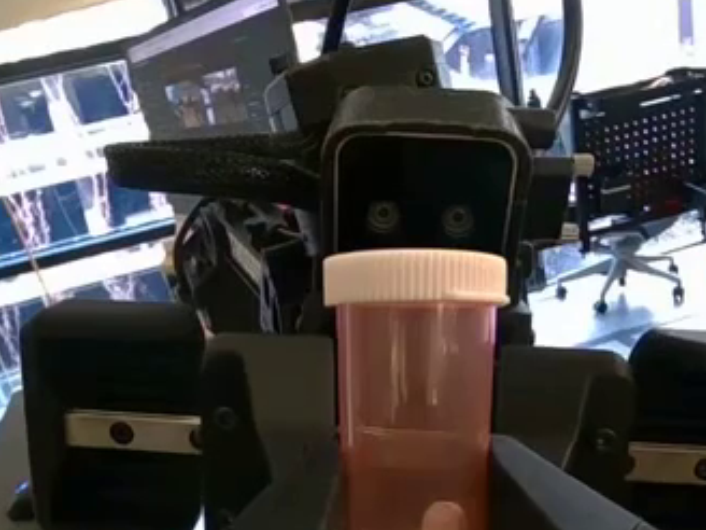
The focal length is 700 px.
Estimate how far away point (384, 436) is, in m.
0.094
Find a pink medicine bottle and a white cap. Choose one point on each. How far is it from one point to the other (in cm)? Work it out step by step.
Pink medicine bottle: pixel (416, 300), depth ≈ 9.2 cm
White cap: pixel (373, 274), depth ≈ 9.3 cm
Difference in the image plane ≈ 0.7 cm
Depth difference = 9.3 − 9.2 = 0.1 cm
Straight-line distance = √(difference in the image plane² + depth difference²) = √(0.7² + 0.1²) = 0.7 cm
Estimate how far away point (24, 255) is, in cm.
323.8
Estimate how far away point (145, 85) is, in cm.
116.6
